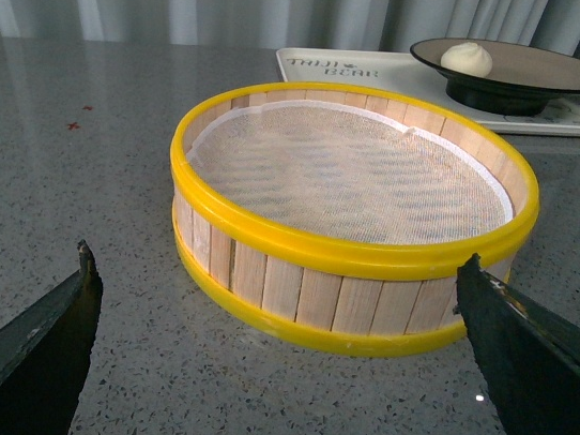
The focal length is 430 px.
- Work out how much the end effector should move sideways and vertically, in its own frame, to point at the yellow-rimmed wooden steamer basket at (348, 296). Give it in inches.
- Move 1.6 inches to the right and 2.6 inches down.
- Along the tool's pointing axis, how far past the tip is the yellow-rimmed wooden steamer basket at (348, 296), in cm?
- 6.3 centimeters from the fingertips.
